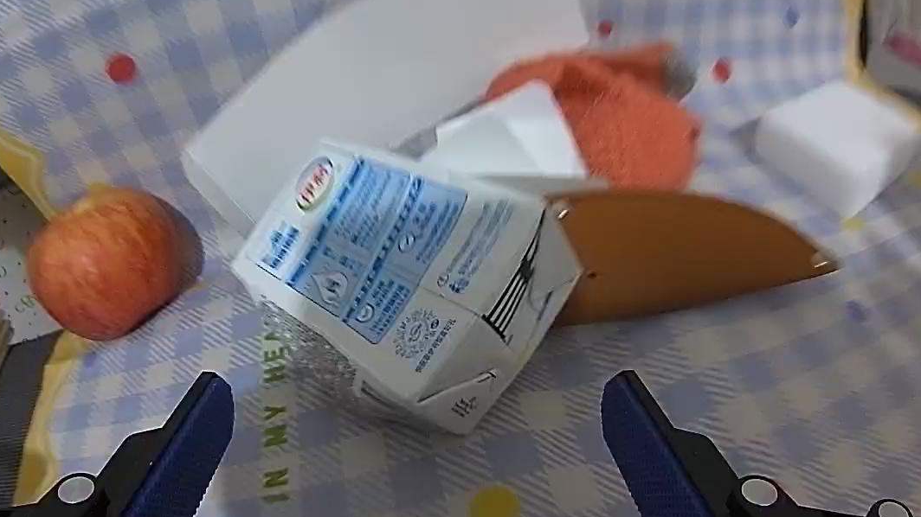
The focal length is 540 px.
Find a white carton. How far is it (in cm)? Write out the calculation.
Location: (431, 276)
Edges: (346, 357), (472, 178)
Size in the image = √((472 − 346)² + (357 − 178)²) = 219 px
Actual size ≈ 6.4 cm
Depth = focal length × actual size ÷ size in the image = 540 × 6.4 ÷ 219 = 15.8 cm
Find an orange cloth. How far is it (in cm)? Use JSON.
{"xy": [637, 139], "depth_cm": 21.1}
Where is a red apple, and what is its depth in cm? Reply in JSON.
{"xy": [118, 256], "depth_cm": 21.6}
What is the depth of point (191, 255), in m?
0.261
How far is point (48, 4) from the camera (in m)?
0.182
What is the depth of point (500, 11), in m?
0.235
